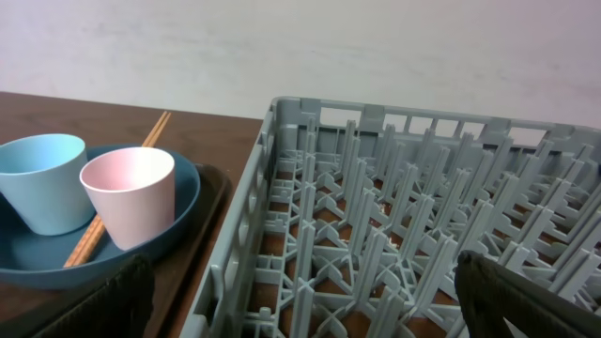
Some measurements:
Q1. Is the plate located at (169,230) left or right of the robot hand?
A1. Left

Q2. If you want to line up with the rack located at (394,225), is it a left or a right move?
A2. Right

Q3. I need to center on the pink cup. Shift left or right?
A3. Left

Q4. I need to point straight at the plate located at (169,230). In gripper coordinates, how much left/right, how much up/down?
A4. 11.8 cm left / 9.6 cm down

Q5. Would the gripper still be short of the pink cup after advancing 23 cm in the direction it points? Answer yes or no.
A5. No

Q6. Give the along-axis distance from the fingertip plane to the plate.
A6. 15.5 cm

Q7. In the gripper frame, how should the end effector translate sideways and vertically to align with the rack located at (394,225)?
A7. 11.1 cm right / 13.6 cm down

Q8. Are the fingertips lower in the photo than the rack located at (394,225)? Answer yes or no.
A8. Yes

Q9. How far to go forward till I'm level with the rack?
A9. 22.1 cm

